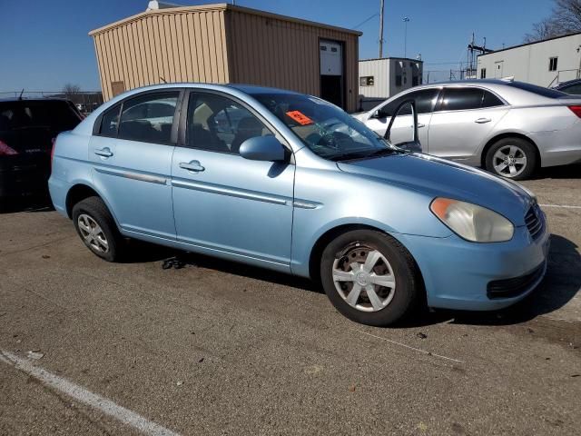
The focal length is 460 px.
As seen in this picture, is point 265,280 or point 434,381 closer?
point 434,381

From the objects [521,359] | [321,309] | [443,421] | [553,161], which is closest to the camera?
[443,421]

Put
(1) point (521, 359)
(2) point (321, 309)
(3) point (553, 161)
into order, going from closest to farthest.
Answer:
1. (1) point (521, 359)
2. (2) point (321, 309)
3. (3) point (553, 161)

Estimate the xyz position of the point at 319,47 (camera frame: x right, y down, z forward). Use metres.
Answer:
(1.04, -6.21, 16.95)

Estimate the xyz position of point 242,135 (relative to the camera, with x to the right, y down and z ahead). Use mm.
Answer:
(-357, -616, 3482)

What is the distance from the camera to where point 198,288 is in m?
3.77

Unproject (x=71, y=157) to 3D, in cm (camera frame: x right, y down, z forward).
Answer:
(-207, -57, 438)

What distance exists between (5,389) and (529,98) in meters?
6.85

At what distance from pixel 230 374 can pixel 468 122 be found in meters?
5.64

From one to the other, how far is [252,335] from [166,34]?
13.2 m

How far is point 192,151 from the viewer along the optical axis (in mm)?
3598

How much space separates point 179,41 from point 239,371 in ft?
43.2

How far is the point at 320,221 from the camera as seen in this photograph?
118 inches

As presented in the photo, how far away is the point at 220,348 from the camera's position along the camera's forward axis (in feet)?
9.36

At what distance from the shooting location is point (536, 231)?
300 centimetres

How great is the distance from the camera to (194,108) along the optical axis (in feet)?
12.3

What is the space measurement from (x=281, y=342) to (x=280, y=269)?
601mm

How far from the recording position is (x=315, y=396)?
2.37m

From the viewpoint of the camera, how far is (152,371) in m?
2.63

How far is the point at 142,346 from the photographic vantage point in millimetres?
2912

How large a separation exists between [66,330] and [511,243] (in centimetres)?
292

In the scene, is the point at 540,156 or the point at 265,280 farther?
the point at 540,156
